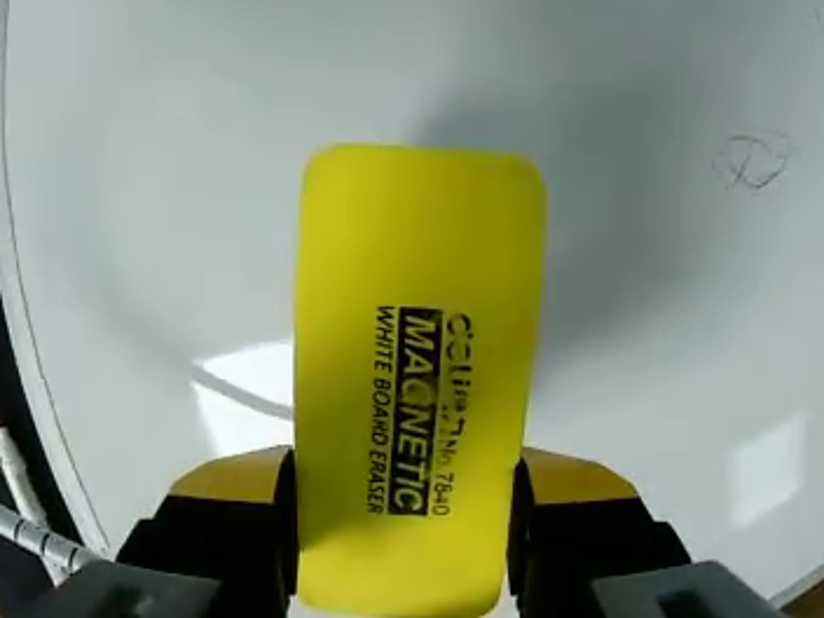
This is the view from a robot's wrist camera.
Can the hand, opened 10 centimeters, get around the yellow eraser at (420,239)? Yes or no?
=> Yes.
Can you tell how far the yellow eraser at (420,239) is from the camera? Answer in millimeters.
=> 89
